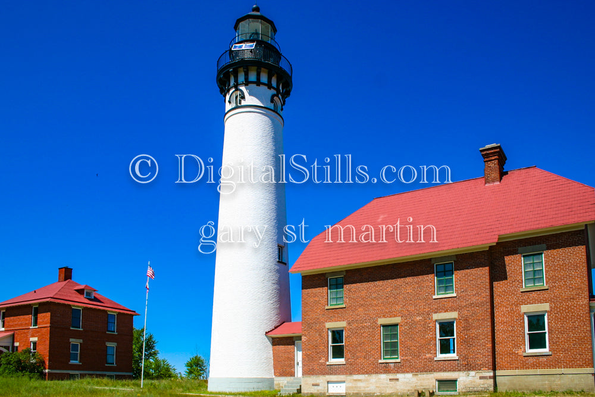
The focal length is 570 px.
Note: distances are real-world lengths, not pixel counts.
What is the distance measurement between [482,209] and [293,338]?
11.2 meters

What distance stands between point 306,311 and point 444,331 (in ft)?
21.9

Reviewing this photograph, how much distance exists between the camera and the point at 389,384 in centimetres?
2400

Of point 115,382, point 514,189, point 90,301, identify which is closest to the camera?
point 514,189

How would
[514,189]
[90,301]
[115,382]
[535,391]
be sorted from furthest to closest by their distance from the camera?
[90,301] → [115,382] → [514,189] → [535,391]

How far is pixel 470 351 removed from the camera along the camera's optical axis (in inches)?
883

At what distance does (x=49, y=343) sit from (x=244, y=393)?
17.1 m

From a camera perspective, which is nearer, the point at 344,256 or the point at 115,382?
the point at 344,256

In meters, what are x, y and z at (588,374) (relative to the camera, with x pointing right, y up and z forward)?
(10.31, -6.21, 20.20)

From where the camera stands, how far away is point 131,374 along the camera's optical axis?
44.3m

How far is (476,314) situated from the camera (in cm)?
2264

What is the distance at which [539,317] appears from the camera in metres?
21.8

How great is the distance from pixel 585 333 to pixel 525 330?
2121mm

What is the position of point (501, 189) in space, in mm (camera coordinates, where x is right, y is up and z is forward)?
(9180, 402, 25703)

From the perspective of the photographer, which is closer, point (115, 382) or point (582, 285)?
point (582, 285)

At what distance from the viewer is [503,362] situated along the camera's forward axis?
2203cm

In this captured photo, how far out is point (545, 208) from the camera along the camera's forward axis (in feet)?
74.9

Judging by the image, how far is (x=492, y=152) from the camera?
26.5 meters

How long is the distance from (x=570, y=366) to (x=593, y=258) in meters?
6.40

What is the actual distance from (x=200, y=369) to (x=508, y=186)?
35.7 metres

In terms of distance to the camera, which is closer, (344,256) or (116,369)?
(344,256)

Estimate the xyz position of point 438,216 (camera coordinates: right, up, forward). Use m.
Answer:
(6.45, -0.81, 26.05)

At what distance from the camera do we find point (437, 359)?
2302 cm
